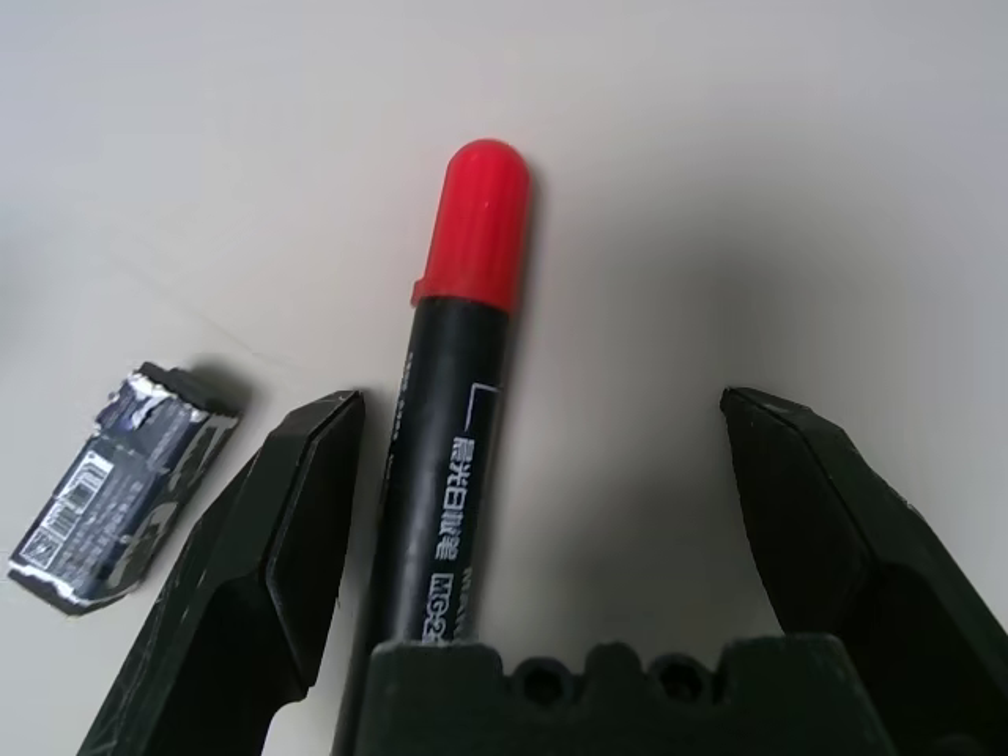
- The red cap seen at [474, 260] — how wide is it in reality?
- about 1.7 cm
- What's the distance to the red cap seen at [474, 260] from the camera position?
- about 11.1 cm
